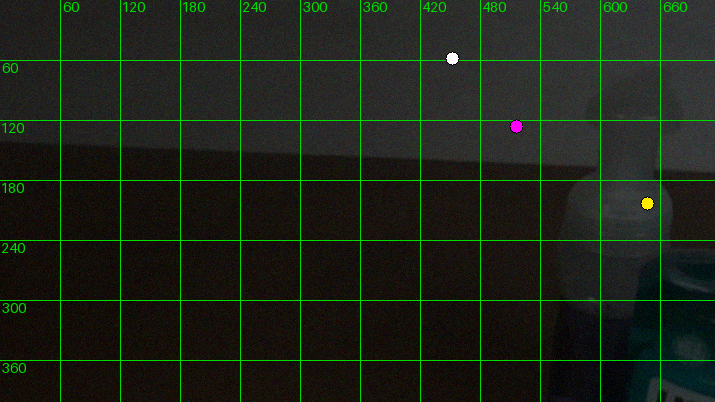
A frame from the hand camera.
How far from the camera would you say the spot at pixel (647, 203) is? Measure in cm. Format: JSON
{"value_cm": 26.3}

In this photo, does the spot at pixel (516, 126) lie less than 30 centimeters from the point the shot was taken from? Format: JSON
{"value": false}

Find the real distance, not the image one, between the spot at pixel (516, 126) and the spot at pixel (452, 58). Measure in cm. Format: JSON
{"value_cm": 8.3}

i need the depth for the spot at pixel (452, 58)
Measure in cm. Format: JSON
{"value_cm": 60.2}

